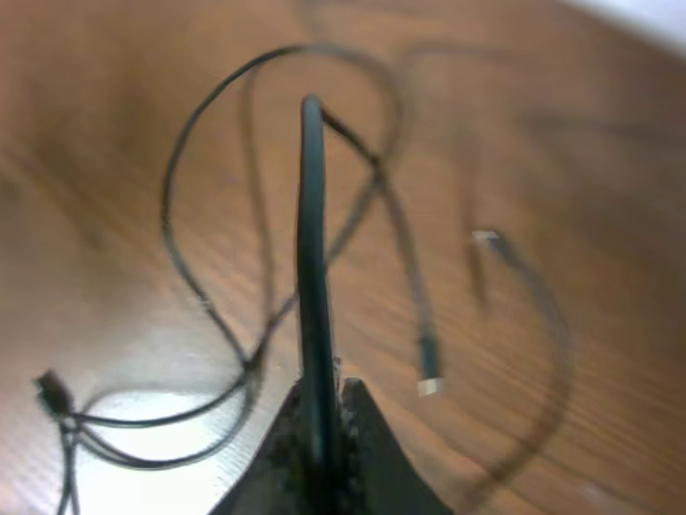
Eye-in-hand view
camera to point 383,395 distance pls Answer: 319 mm
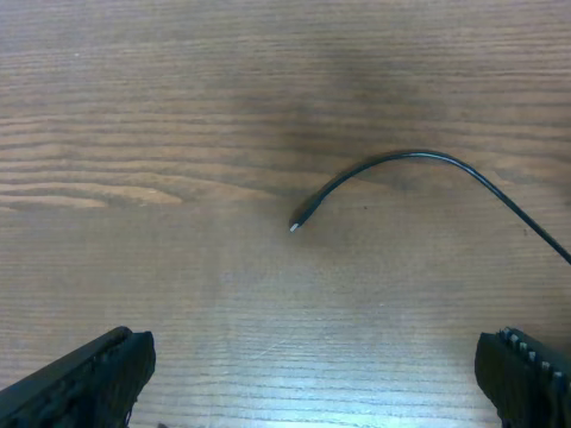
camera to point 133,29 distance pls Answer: 344 mm
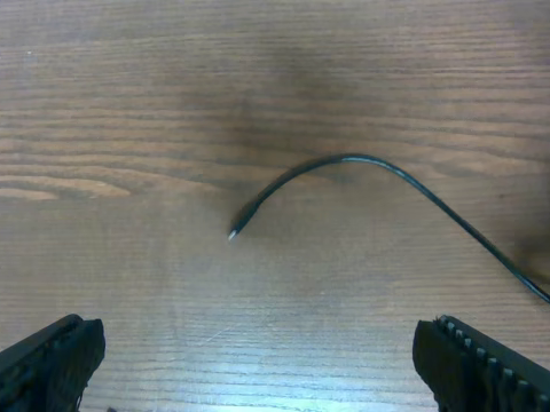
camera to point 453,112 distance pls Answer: 304 mm
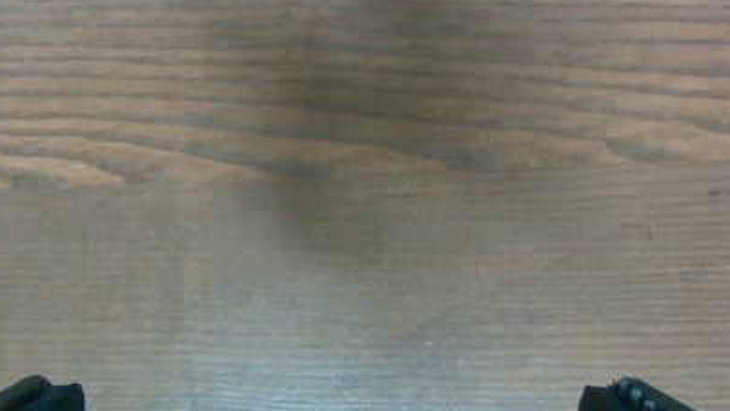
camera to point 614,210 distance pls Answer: 292 mm
